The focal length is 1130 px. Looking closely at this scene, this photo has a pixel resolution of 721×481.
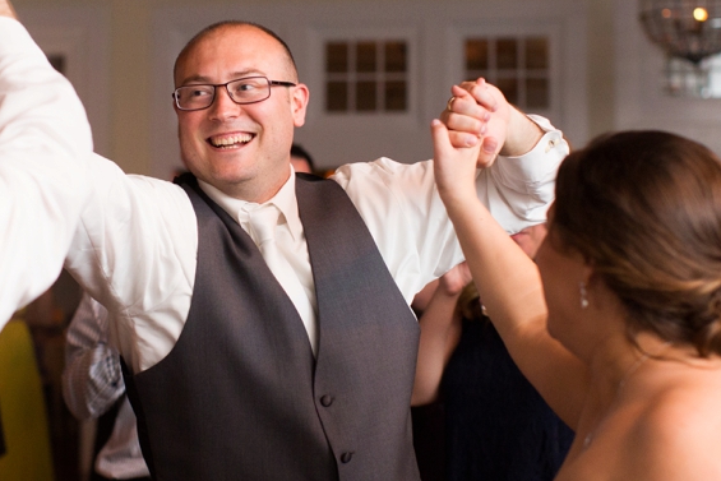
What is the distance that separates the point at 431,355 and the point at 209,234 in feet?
4.64

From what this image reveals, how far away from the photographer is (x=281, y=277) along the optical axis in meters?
1.89

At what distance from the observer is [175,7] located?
665 centimetres

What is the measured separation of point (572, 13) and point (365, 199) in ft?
15.9

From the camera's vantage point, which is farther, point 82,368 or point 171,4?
point 171,4

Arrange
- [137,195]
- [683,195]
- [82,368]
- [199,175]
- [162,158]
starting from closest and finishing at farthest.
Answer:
[683,195] → [137,195] → [199,175] → [82,368] → [162,158]

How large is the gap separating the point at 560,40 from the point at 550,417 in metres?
4.06

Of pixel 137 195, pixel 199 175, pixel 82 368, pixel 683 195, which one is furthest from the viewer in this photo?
pixel 82 368

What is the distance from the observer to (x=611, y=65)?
259 inches

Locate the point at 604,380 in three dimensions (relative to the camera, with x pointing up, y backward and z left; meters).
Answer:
(-0.19, -1.54, -0.32)

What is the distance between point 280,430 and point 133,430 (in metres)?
1.26

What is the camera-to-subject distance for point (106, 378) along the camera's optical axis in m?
2.82

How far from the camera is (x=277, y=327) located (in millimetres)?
1811

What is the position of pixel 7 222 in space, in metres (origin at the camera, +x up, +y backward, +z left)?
(0.02, -1.27, 0.40)

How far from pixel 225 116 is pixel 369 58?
15.7 feet

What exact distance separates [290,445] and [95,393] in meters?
1.20

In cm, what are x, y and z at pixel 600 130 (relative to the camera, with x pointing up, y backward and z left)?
(61, -641, -133)

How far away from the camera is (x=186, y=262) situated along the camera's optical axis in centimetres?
176

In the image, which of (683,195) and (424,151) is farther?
(424,151)

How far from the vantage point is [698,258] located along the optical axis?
54.2 inches

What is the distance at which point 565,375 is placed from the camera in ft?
5.77

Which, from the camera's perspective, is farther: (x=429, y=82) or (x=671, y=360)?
(x=429, y=82)

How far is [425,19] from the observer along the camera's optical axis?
6.62 m
